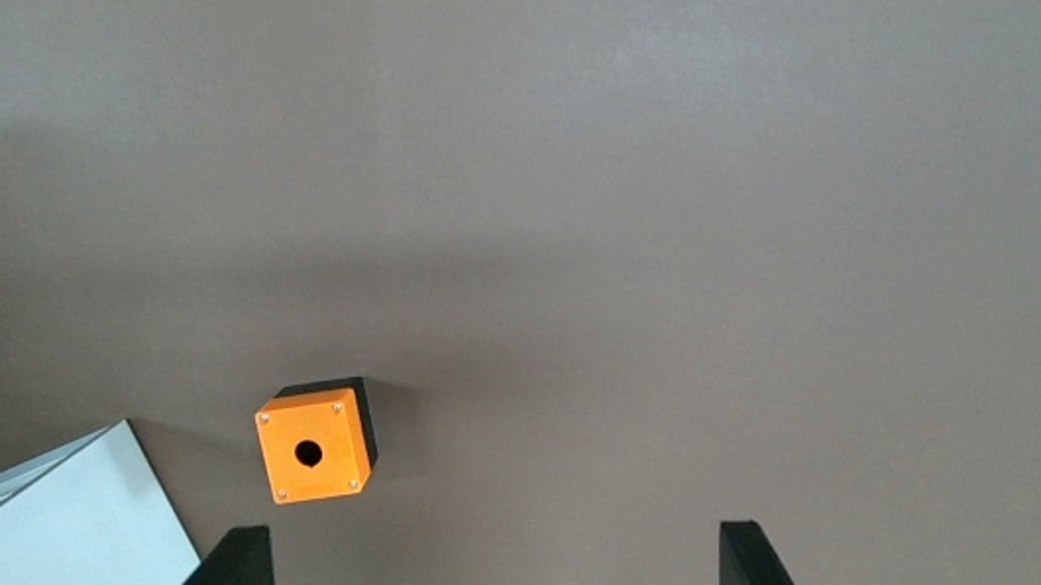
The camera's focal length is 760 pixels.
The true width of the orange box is 8.6 cm.
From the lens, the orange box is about 59.3 cm away.
